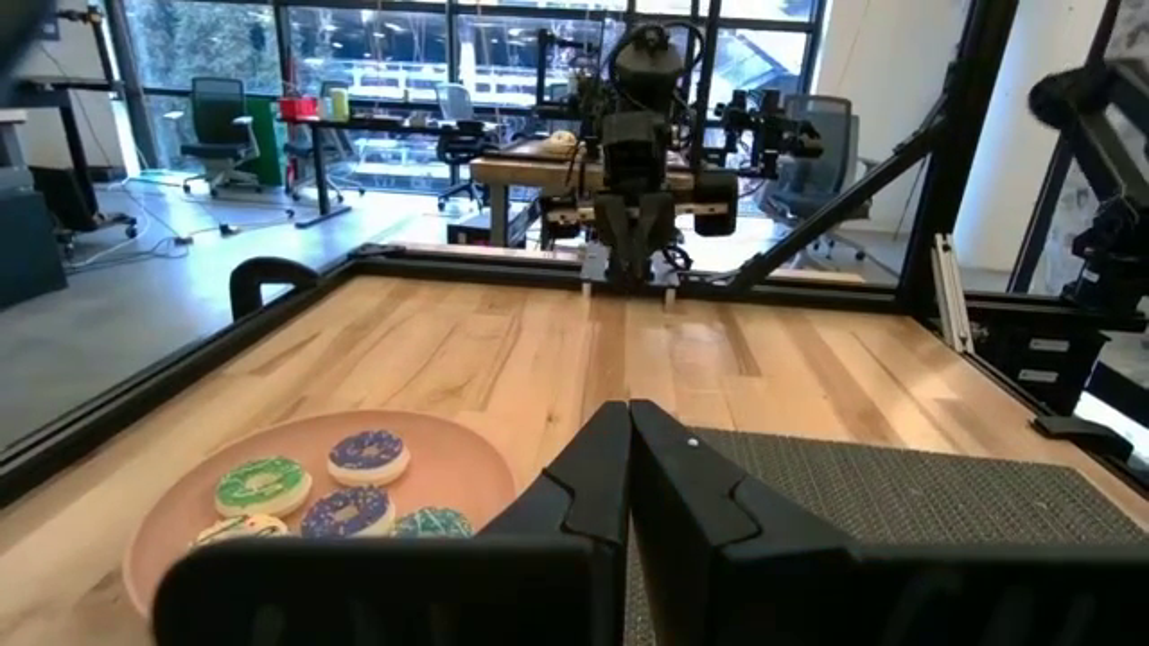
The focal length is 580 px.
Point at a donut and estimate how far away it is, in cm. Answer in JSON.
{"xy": [264, 487], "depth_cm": 33.0}
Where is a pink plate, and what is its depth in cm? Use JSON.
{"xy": [456, 476], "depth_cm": 36.6}
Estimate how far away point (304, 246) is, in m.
3.691
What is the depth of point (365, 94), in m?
3.860
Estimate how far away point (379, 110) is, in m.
3.882
